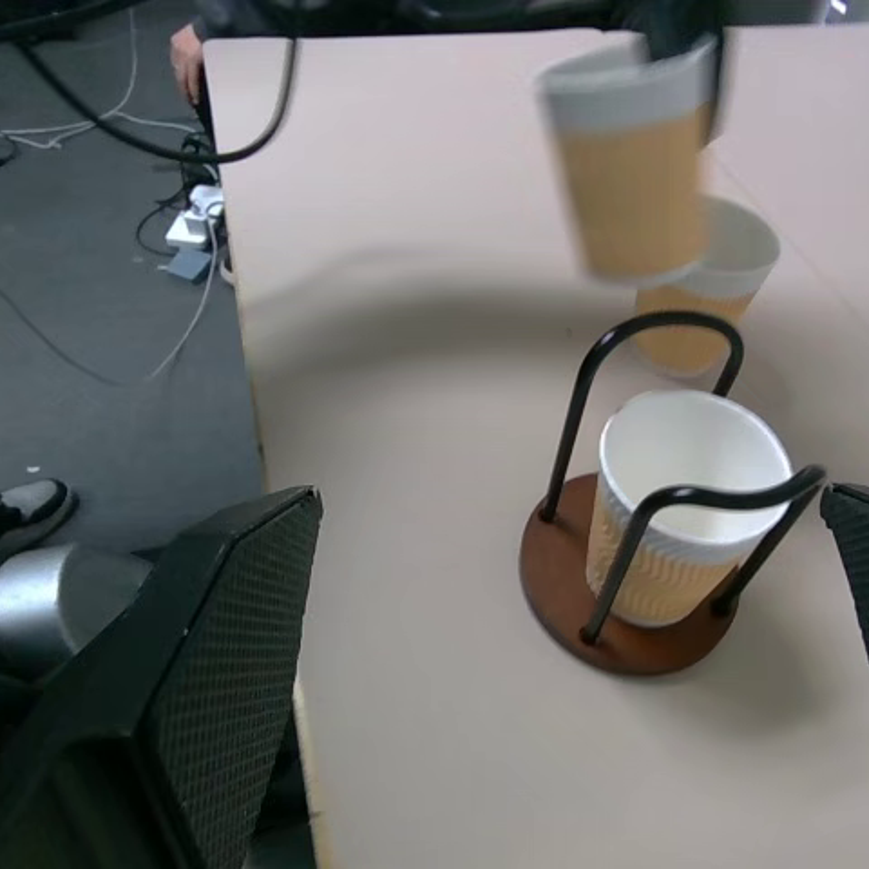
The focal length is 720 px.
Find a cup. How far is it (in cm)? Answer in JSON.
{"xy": [629, 116], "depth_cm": 25.0}
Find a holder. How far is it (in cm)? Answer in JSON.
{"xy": [553, 556], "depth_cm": 33.3}
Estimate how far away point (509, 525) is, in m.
0.35
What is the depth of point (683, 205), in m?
0.28
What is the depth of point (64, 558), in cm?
43.0
